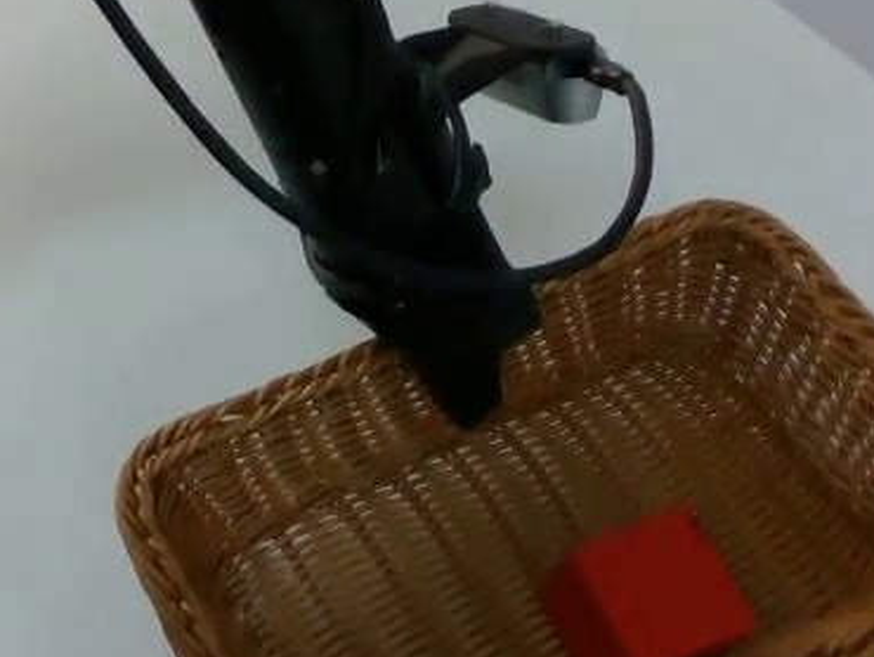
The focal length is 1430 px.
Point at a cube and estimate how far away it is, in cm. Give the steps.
Position in the image: (648, 599)
Edges: (562, 642), (722, 560)
Span in the image = √((722 - 562)² + (642 - 560)²) = 180 px
Physical span ≈ 6.7 cm
Distance from the camera = focal length · physical span / span in the image = 1430 · 6.7 / 180 = 53.2 cm
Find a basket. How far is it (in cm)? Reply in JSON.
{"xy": [154, 532], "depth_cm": 50.9}
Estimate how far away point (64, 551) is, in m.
0.587
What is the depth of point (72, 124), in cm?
72.9
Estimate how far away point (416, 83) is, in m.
0.461
